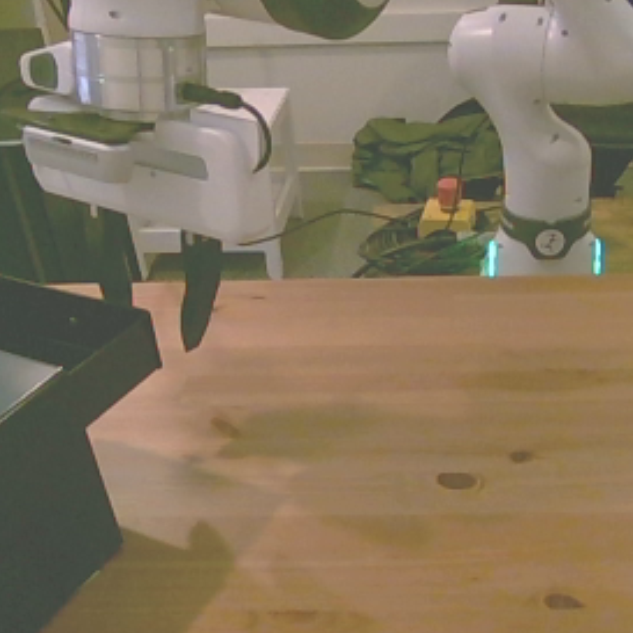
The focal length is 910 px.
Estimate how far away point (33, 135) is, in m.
0.648
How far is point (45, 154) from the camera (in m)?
0.653
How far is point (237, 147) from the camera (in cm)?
57.1
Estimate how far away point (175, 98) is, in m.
0.583
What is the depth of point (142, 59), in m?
0.564
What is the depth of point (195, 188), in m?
0.595
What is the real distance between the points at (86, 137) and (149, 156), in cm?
5.8
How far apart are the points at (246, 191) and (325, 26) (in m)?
0.118
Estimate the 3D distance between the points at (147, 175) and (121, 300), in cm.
12.6
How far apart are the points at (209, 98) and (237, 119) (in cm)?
2.3
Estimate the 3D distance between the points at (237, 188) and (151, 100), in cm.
7.7
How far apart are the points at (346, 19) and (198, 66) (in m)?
0.101
